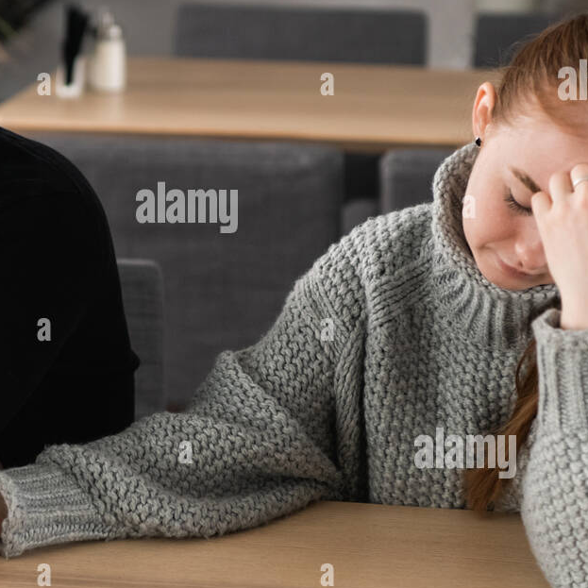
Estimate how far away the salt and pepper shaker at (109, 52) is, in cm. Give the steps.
Opposite edges: (107, 11), (104, 93)
True size ≈ 19.7 cm
Apparent size = √((107 - 104)² + (93 - 11)²) = 82 px
Focal length ≈ 1380 px
Depth = focal length × true size / apparent size = 1380 × 19.7 / 82 = 331.5 cm
